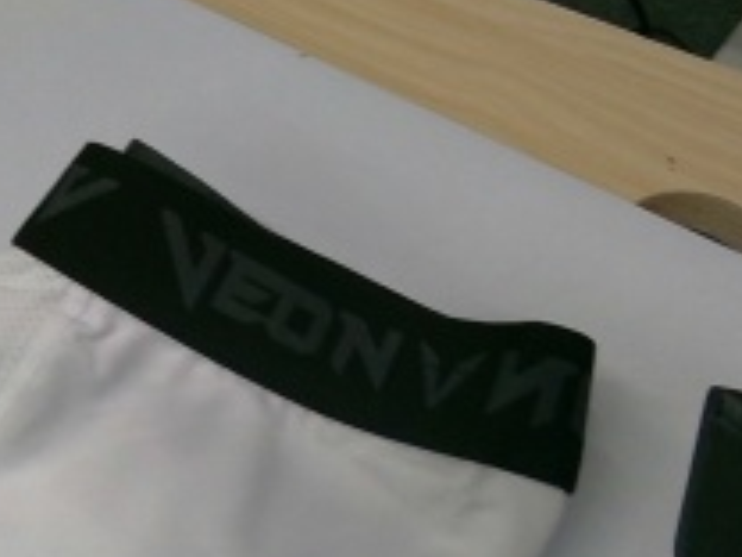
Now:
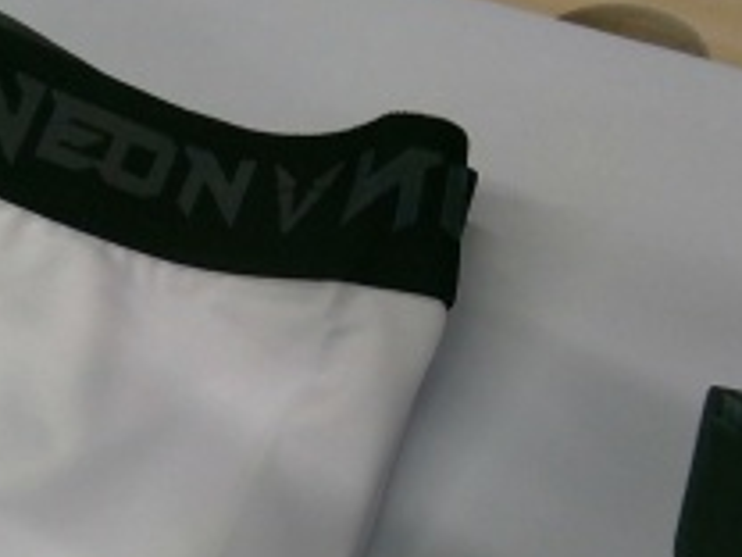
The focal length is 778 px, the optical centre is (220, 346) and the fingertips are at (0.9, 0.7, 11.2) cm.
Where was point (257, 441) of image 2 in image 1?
out of view
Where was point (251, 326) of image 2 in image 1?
[392, 484]
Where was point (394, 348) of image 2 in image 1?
[522, 529]
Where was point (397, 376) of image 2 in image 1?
[523, 553]
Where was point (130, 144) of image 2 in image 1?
[294, 305]
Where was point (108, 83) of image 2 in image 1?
[278, 247]
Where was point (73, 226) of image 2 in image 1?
[237, 372]
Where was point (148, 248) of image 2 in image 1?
[301, 399]
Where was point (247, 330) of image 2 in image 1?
[389, 487]
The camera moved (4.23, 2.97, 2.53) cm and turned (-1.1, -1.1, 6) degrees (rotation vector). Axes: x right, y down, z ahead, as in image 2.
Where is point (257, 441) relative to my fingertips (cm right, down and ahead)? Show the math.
Match in image 1: out of view, so can't triangulate
Depth ≈ 16.3 cm
Right of the camera = (x − centre x) × depth ÷ focal length = (257 − 220) × 16.3 ÷ 778 = 0.8 cm
Down from the camera = (y − centre y) × depth ÷ focal length = (441 − 346) × 16.3 ÷ 778 = 2.0 cm
Offset = (right, down, depth) − fingertips = (0.8, 2.0, 16.3) − (0.9, 0.7, 11.2) = (-0.1, 1.3, 5.1) cm
Between the fingers? no
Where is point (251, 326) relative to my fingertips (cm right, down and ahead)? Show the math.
Match in image 1: (392, 484)
Lens distortion: small
Without the rotation = (392, 484) rotated by (1.1, 1.1, -6) degrees = (420, 450)
Parallax in x = 420 − 251 = 169 px
Pixels from centre = 420 − 220 = 200 px
Depth = (focal length × move right − pixels from centre × move ahead) ÷ parallax = (778 × 4.23 − 200 × 2.53) ÷ 169 = (3290.94 − 506) ÷ 169 = 2784.94 ÷ 169 = 16.5 cm
Right of the camera = (x − centre x) × depth ÷ focal length = (251 − 220) × 16.5 ÷ 778 = 0.7 cm
Down from the camera = (y − centre y) × depth ÷ focal length = (326 − 346) × 16.5 ÷ 778 = -0.4 cm
Offset = (right, down, depth) − fingertips = (0.7, -0.4, 16.5) − (0.9, 0.7, 11.2) = (-0.2, -1.1, 5.3) cm
Between the fingers? no
